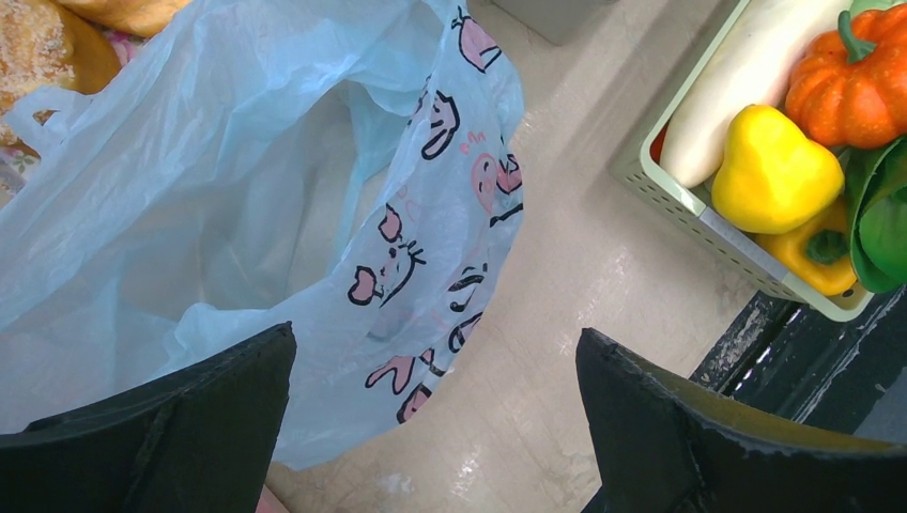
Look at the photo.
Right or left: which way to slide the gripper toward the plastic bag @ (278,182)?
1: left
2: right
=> 1
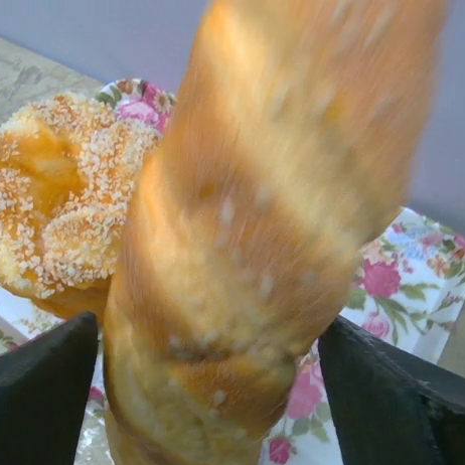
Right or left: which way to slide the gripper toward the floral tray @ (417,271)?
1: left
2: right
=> 2
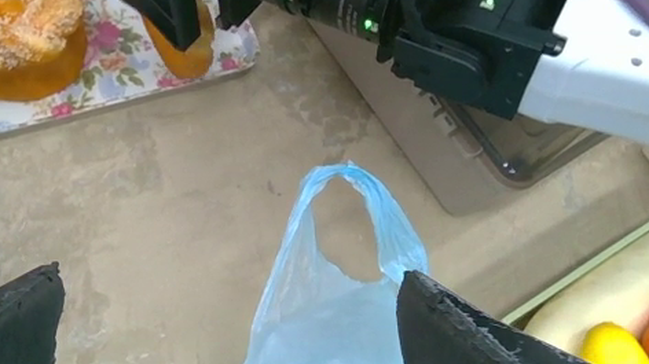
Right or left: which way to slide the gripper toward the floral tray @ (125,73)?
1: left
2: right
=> 1
